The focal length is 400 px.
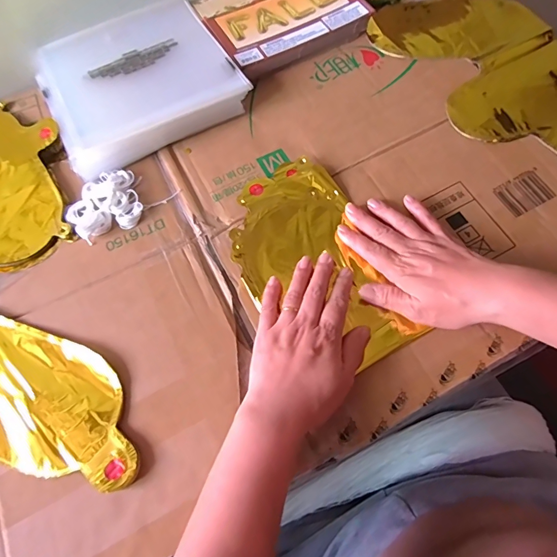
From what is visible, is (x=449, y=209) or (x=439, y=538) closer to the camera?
(x=439, y=538)

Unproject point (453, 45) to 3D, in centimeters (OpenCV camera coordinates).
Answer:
(23.2, -30.8, 51.0)

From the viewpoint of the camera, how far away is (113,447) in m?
0.35

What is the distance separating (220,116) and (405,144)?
8.70 inches

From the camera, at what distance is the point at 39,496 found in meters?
0.35

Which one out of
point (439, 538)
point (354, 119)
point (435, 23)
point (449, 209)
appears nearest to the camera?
point (439, 538)

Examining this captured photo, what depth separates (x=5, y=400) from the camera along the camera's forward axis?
373 millimetres

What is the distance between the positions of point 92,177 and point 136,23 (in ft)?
0.86

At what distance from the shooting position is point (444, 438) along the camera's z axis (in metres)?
0.51

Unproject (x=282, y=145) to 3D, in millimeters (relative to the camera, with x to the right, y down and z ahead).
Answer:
(5, -156, 468)

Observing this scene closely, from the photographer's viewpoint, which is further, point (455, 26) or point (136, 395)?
point (455, 26)

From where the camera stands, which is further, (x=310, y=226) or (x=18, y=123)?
(x=18, y=123)

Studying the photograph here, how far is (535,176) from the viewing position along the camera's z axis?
0.42m

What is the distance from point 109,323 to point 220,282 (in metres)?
0.11

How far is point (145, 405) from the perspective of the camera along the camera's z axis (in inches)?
14.36

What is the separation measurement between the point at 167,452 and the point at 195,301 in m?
0.14

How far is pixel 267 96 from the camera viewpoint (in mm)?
501

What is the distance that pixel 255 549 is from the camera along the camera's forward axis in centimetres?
26.6

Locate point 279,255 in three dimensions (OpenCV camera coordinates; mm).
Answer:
(2, -24, 410)

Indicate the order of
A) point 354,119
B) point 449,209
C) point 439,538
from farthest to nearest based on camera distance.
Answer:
point 354,119 > point 449,209 > point 439,538

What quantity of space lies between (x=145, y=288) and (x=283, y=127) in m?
0.25

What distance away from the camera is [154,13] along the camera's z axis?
568 mm

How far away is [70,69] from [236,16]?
0.753 ft
